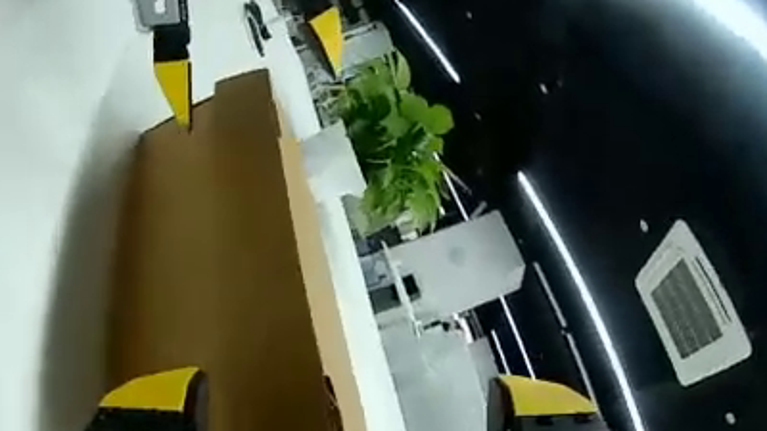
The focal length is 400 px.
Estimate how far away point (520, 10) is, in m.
2.95
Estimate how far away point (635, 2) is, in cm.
162.0
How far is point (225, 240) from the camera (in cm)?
19.5
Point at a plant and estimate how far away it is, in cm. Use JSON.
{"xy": [394, 129], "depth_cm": 73.5}
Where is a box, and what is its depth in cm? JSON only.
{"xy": [223, 286], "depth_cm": 18.0}
